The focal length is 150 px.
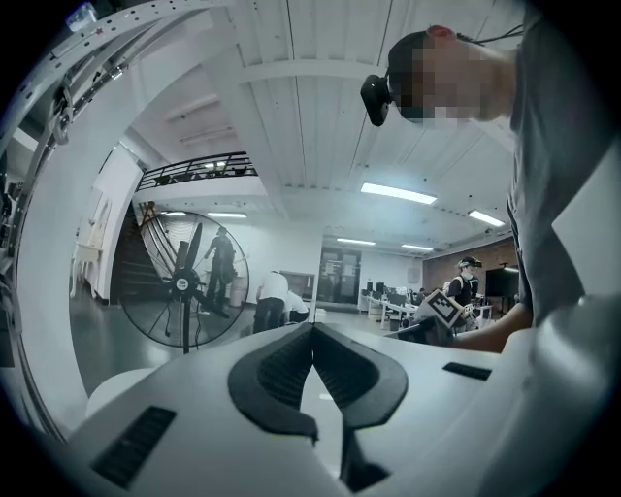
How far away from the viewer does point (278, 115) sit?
129.0cm

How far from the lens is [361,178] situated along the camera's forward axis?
2207 mm

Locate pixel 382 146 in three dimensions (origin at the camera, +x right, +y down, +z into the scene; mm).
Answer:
(937, -1325, 1534)

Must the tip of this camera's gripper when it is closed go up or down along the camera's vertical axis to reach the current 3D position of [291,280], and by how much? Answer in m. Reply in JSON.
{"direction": "down", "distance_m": 0.690}

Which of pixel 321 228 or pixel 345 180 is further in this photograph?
pixel 321 228

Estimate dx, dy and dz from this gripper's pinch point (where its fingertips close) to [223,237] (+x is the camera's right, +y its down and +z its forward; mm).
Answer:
(-525, -123, 690)

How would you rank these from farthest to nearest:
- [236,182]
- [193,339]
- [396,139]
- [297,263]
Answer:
[297,263], [236,182], [396,139], [193,339]

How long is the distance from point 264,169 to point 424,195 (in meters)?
2.412

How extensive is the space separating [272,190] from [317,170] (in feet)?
2.967

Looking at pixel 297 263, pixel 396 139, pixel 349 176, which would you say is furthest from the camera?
pixel 297 263

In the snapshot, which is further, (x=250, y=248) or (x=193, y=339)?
(x=250, y=248)

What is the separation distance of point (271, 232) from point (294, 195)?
4.161 feet

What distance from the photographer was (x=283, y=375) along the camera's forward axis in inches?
2.75

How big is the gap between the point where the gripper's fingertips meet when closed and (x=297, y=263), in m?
3.407

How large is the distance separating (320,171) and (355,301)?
141.31 inches

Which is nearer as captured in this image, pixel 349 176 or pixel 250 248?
pixel 349 176

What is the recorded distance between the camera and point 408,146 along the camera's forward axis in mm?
1420

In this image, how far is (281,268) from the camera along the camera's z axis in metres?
3.454

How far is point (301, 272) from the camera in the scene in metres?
3.452

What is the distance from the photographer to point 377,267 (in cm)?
426.3

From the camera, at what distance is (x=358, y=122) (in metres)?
1.292

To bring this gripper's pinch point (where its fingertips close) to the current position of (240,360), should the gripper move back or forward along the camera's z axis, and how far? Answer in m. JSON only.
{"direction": "back", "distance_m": 0.053}

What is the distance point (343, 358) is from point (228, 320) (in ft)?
3.190

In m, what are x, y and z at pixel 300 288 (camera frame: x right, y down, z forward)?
(-0.227, 0.947, 3.373)

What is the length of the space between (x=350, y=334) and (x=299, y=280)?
3405 mm

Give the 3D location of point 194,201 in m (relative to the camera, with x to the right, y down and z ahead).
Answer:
(-2.943, -1.214, 3.060)

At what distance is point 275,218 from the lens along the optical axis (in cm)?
369.8
